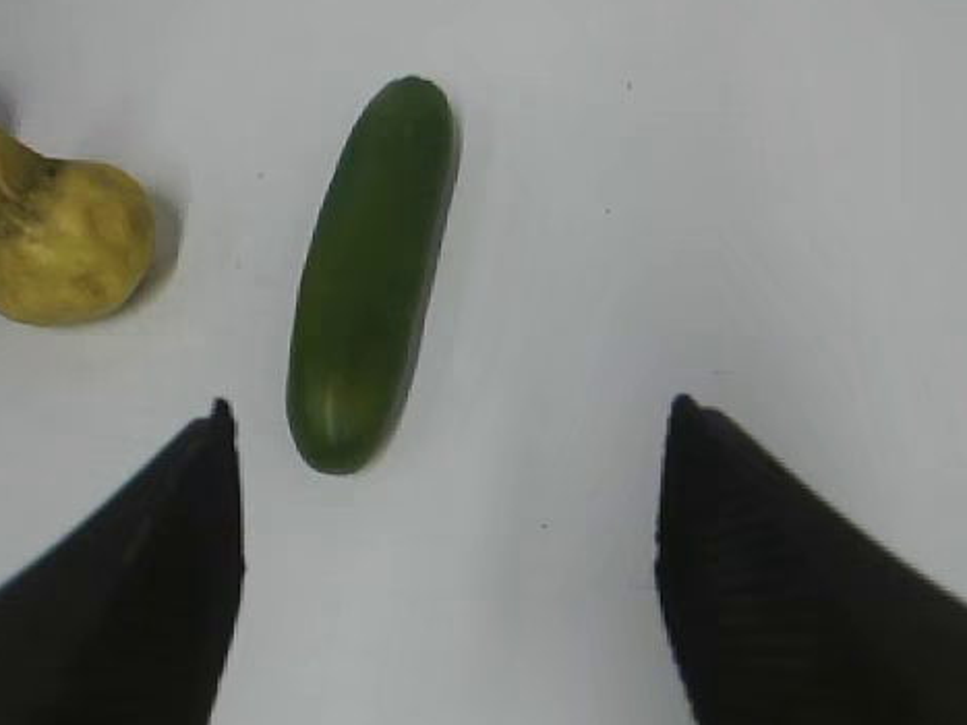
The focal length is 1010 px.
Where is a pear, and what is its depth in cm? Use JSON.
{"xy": [54, 245], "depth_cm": 38.9}
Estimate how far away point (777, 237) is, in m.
0.431
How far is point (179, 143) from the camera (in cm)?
47.6
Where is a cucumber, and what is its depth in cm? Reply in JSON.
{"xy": [367, 272], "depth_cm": 38.7}
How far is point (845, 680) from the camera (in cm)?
7.2
